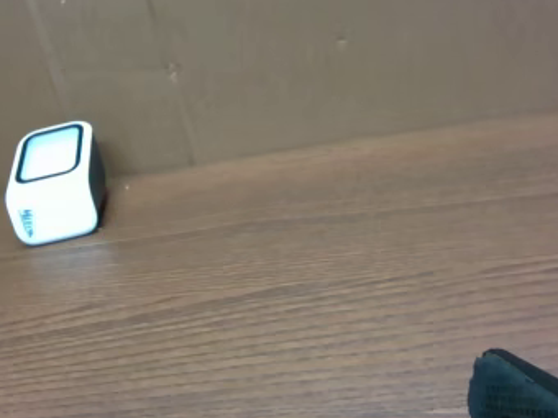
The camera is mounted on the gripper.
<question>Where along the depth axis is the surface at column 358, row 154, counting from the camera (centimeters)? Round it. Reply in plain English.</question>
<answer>Seen from the camera, the surface at column 358, row 154 lies at a depth of 59 centimeters.</answer>
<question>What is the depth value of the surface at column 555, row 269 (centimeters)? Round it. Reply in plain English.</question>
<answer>The z-distance from the camera to the surface at column 555, row 269 is 38 centimeters.</answer>
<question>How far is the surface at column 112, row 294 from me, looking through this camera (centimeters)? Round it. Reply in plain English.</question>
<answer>Measured from the camera, the surface at column 112, row 294 is 44 centimeters away.</answer>
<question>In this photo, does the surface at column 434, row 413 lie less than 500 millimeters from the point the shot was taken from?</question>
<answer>yes</answer>
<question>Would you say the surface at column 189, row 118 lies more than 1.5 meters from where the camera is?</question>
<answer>no</answer>
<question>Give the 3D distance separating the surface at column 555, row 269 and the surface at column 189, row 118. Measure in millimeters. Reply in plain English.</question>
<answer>The distance of the surface at column 555, row 269 from the surface at column 189, row 118 is about 403 millimeters.</answer>
